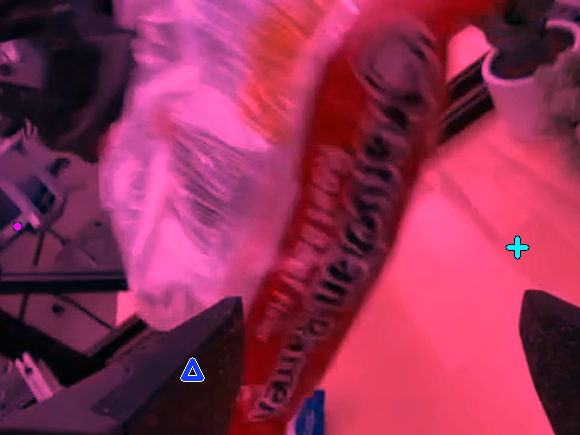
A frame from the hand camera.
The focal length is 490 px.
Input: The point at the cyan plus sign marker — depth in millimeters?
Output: 407
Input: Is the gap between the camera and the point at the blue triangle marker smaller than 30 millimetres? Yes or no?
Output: No.
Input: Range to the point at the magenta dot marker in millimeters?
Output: 2626
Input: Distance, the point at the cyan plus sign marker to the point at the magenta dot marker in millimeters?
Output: 2733
